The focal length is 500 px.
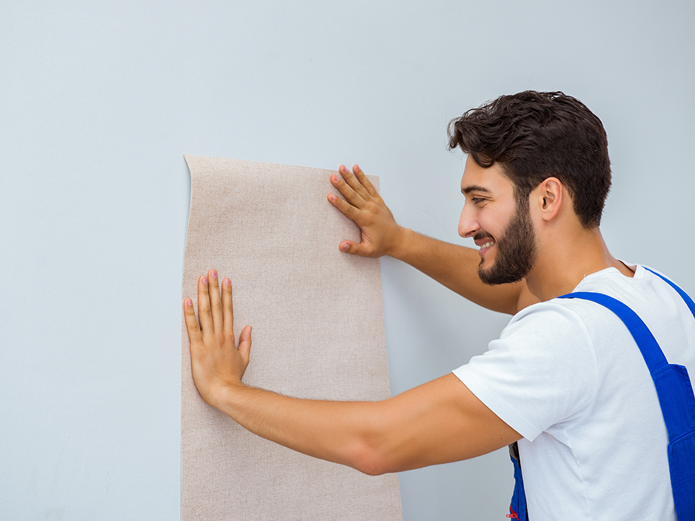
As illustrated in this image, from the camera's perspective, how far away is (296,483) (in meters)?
1.04

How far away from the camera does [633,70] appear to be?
69.4 inches

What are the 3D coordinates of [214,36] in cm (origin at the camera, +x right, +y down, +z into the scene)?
(-27, -46, 103)

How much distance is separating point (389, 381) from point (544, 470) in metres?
0.42

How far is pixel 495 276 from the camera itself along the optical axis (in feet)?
3.54

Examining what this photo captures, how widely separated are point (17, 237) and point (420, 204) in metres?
0.89

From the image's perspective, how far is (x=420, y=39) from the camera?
51.6 inches

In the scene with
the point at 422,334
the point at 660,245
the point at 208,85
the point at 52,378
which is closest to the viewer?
the point at 52,378

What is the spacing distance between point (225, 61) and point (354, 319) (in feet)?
2.04

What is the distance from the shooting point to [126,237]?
921mm

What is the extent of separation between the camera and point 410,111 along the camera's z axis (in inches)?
51.1

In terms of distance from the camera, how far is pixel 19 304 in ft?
2.73

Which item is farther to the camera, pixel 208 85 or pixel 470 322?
pixel 470 322

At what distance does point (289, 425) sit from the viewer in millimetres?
846

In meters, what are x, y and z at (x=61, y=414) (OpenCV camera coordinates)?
(-0.49, 0.26, 0.85)

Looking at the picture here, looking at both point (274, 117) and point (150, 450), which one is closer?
point (150, 450)

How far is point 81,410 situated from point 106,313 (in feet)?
0.56

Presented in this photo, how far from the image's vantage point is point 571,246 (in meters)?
1.02

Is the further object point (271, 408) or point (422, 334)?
point (422, 334)

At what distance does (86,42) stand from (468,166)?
803mm

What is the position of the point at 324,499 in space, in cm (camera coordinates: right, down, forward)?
(-5, 51, 106)

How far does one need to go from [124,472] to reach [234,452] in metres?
0.20

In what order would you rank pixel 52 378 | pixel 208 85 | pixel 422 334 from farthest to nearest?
pixel 422 334 > pixel 208 85 > pixel 52 378
